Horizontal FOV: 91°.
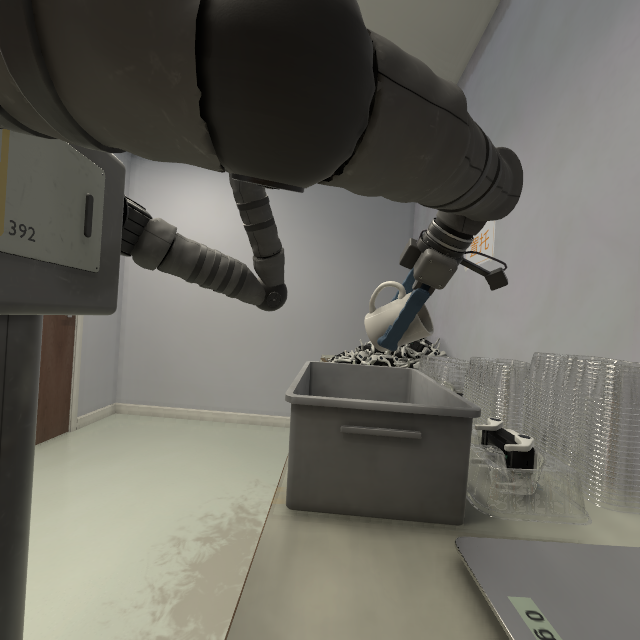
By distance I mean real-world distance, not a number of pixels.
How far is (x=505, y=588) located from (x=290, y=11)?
50.0 cm

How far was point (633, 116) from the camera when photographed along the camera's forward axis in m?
0.75

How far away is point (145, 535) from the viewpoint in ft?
4.71

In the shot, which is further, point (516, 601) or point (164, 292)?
point (164, 292)

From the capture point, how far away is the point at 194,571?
1.25 metres

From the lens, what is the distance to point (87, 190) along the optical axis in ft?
1.49

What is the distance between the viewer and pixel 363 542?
1.389ft

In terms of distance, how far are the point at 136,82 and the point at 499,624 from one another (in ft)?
1.71

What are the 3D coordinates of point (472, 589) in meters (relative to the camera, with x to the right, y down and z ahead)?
(0.175, 0.310, 0.359)

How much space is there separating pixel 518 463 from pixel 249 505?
1.56 meters

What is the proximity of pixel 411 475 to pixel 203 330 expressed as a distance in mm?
2827

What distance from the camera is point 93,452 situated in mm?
2203

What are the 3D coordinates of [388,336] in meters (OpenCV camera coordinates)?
(0.111, 0.027, 0.506)

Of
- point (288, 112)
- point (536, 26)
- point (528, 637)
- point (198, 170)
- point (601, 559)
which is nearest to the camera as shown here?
point (288, 112)

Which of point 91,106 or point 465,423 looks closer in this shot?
point 91,106

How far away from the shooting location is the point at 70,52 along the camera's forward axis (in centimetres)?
12.6

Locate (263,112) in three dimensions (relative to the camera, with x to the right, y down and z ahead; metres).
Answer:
(-0.024, -0.087, 0.130)

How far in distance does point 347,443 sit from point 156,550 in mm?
1410

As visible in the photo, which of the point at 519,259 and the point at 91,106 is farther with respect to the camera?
the point at 519,259

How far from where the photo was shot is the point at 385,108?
0.522 feet

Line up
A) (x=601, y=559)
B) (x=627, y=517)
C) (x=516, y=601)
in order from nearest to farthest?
(x=516, y=601)
(x=601, y=559)
(x=627, y=517)

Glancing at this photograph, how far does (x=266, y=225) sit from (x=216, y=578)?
1367 millimetres

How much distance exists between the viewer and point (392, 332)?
50.0 centimetres
